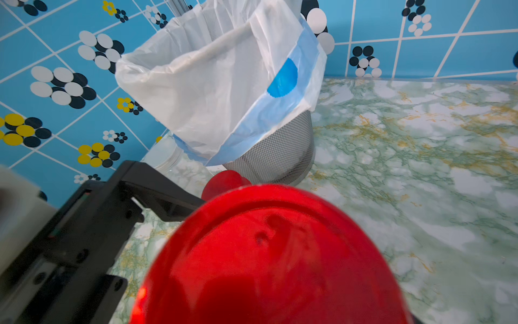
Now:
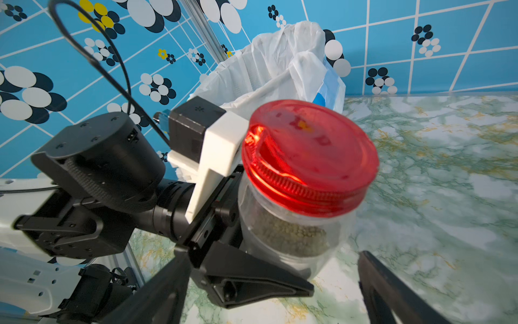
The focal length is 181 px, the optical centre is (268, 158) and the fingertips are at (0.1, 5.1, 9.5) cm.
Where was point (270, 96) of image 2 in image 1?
[223, 60]
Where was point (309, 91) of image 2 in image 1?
[278, 56]
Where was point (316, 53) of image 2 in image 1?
[290, 5]
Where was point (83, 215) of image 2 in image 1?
out of view
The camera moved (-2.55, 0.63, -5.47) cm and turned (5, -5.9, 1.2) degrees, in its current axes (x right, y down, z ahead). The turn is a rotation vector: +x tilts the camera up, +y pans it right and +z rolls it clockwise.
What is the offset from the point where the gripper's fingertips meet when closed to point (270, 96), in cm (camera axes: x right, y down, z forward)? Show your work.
In image 1: (223, 60)
Lens distortion: small
Without the rotation = (223, 60) rotated by (-5, 5.9, -1.2) degrees = (242, 82)
Disparity in x = 242 − 270 = -28 px
Pixels from centre = 242 − 268 = -26 px
Depth = (focal length × move right − pixels from centre × move ahead) ÷ disparity = (181 × (-2.55) − (-26) × (-5.47)) ÷ (-28) = (-461.55 − 142.22) ÷ (-28) = -603.77 ÷ (-28) = 21.6 cm
Right of the camera ≈ 0.2 cm
Down from the camera ≈ -6.9 cm
Offset = (right, down, depth) − fingertips = (0.2, -6.9, 21.6) − (0.1, 5.1, 9.5) = (0.1, -12.0, 12.1) cm
Would closing now pinch that exact spot? no
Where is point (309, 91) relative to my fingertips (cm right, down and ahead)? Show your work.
In image 1: (278, 56)
Lens distortion: small
Without the rotation = (278, 56) rotated by (-5, 5.9, -1.2) degrees = (294, 75)
Disparity in y = 75 − 91 = -16 px
Pixels from centre = 75 − 158 = -83 px
Depth = (focal length × move down − pixels from centre × move ahead) ÷ disparity = (181 × 0.63 − (-83) × (-5.47)) ÷ (-16) = (114.03 − 454.01) ÷ (-16) = -339.98 ÷ (-16) = 21.2 cm
Right of the camera ≈ 4.8 cm
Down from the camera ≈ -7.3 cm
Offset = (right, down, depth) − fingertips = (4.8, -7.3, 21.2) − (0.1, 5.1, 9.5) = (4.7, -12.4, 11.7) cm
Would closing now pinch that exact spot? no
